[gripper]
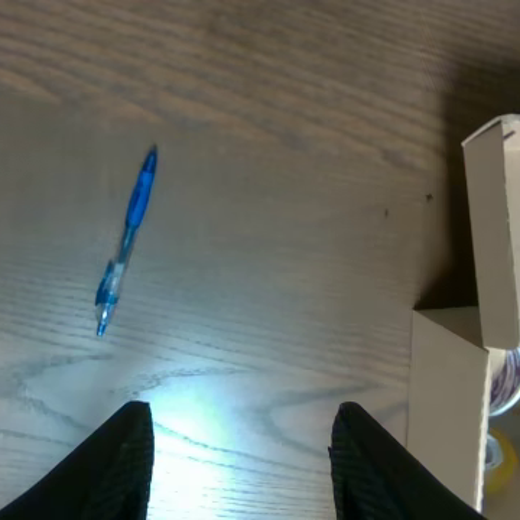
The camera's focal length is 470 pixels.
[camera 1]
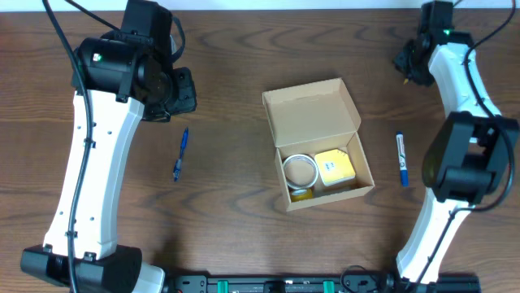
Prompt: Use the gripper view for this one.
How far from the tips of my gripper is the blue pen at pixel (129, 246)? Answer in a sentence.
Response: From the end effector fingertips to the blue pen at pixel (129, 246) it is 27.2 cm.

